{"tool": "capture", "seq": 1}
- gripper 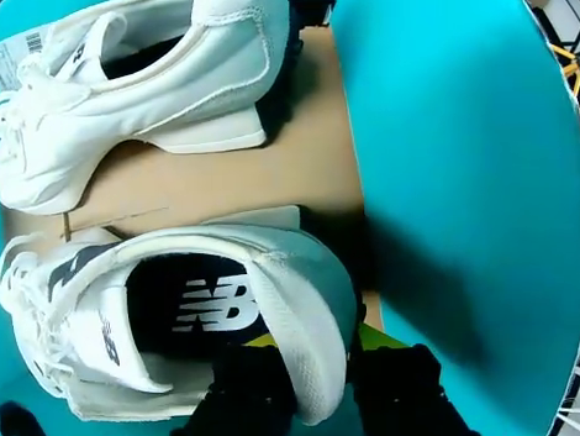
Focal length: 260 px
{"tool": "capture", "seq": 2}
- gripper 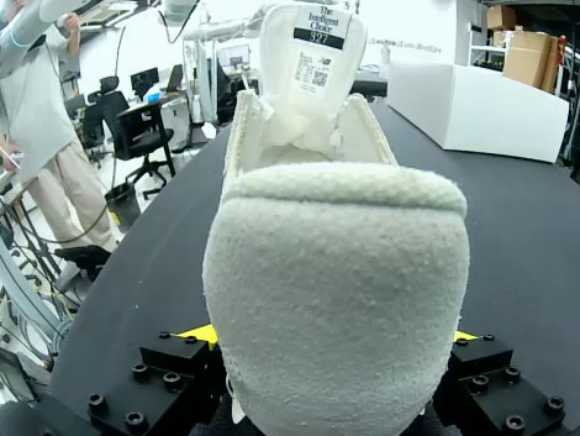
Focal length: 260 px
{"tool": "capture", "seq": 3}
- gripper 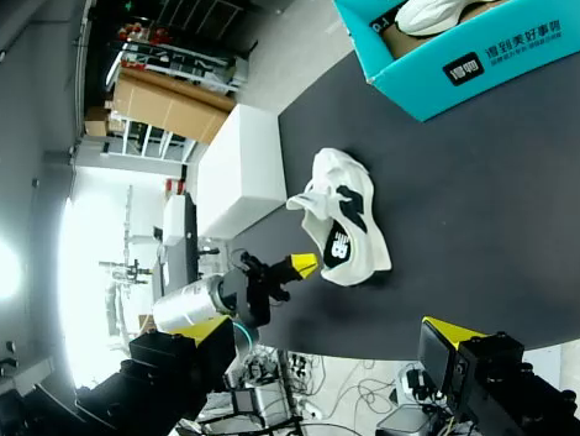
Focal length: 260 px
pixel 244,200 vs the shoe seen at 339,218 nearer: shoe seen at 339,218
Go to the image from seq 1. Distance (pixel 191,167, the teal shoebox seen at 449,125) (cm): 16.1
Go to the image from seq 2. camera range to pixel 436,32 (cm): 300.0
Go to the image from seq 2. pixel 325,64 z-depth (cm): 13.5
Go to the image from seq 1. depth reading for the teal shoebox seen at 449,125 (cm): 7.3
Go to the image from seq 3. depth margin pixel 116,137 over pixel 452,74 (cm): 386.8
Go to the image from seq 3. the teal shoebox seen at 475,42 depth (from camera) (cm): 21.3
